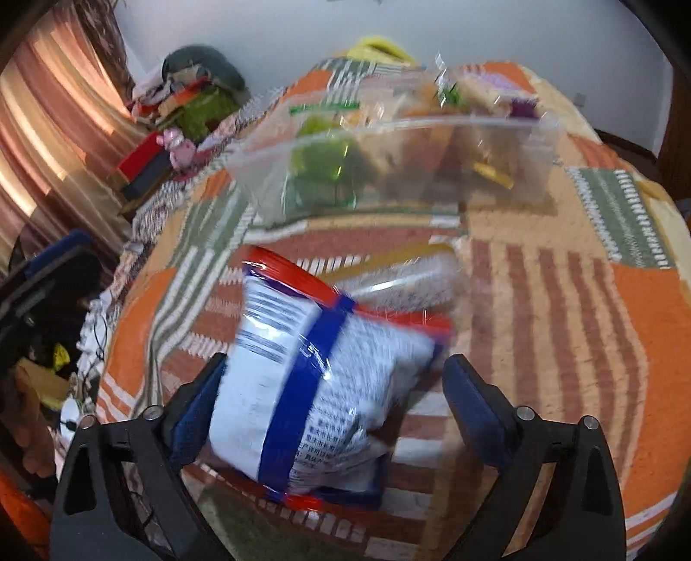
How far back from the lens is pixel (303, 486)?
Approx. 2.9 in.
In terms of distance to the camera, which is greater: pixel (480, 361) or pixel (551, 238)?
Pixel (551, 238).
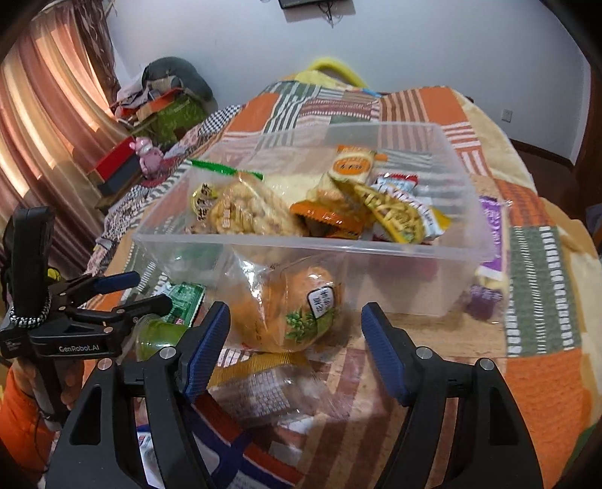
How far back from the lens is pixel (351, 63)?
Approx. 40.6 in.
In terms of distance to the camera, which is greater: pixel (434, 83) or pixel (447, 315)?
Pixel (434, 83).
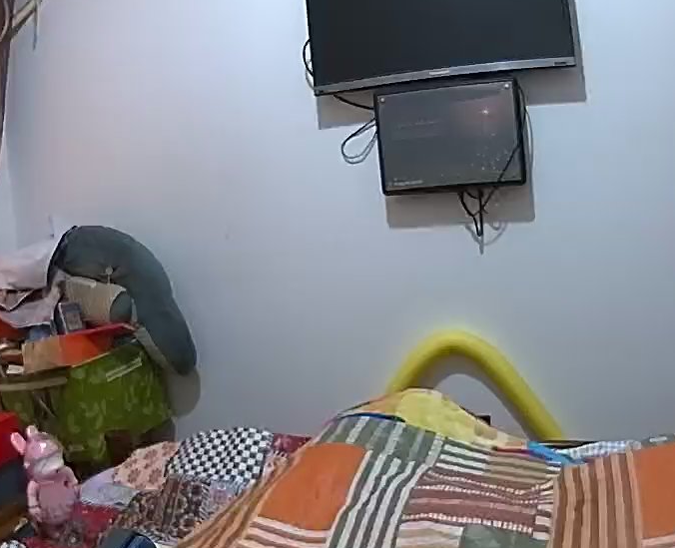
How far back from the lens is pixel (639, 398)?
Approx. 62.4 in.
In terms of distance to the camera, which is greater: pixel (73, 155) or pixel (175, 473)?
Pixel (73, 155).
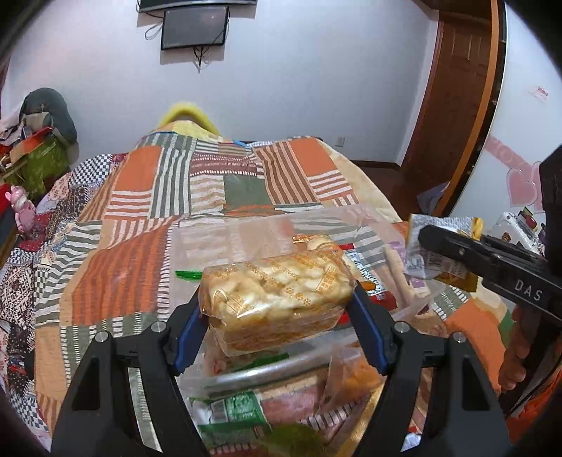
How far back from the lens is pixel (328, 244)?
Approx. 9.4 in.
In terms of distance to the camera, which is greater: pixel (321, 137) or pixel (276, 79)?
Pixel (321, 137).
